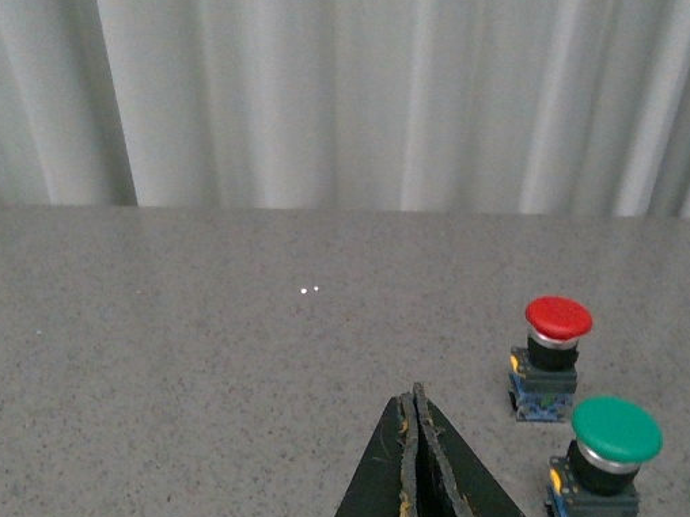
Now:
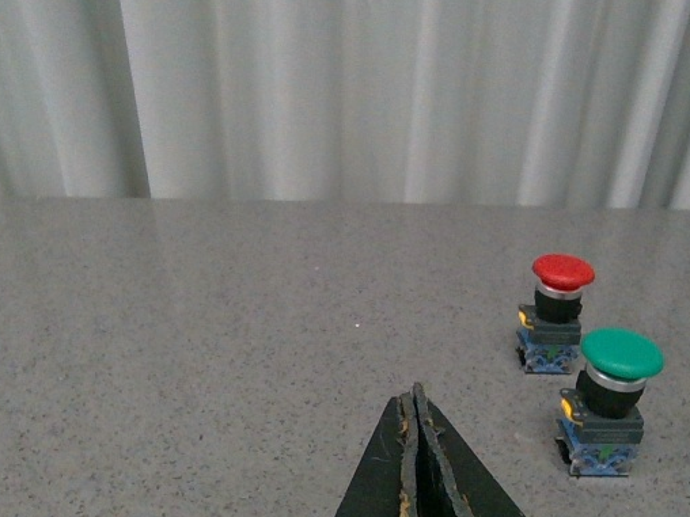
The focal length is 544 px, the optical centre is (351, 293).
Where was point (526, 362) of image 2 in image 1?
[518, 409]
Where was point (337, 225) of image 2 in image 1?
[328, 238]
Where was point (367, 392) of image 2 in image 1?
[347, 444]
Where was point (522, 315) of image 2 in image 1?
[514, 360]
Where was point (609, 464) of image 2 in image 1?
out of view
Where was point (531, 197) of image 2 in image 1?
[534, 204]
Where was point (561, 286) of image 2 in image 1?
[556, 336]
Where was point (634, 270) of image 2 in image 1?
[640, 292]
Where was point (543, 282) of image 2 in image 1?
[537, 330]
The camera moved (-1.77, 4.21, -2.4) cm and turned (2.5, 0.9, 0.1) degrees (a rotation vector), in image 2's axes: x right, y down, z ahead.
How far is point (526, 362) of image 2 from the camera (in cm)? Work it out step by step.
Match in image 1: (518, 409)
Lens distortion: small
With the camera's turn undone = (518, 409) rotated by (-2.5, -0.9, -0.1) degrees = (511, 433)
Shift in y = 433 − 362 = 71 px
Pixels from centre = 433 − 293 = 140 px
Depth = (focal length × move down − pixels from centre × move ahead) ÷ shift = (544 × 4.21 − 140 × (-2.4)) ÷ 71 = (2290.24 − (-336)) ÷ 71 = 2626.24 ÷ 71 = 37.0 cm
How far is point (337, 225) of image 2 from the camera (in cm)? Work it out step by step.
Match in image 1: (328, 238)
Lens distortion: small
With the camera's turn undone = (328, 238) rotated by (-2.5, -0.9, -0.1) degrees = (319, 262)
Shift in y = 262 − 225 = 37 px
Pixels from centre = 262 − 293 = -31 px
Depth = (focal length × move down − pixels from centre × move ahead) ÷ shift = (544 × 4.21 − (-31) × (-2.4)) ÷ 37 = (2290.24 − 74.4) ÷ 37 = 2215.84 ÷ 37 = 59.9 cm
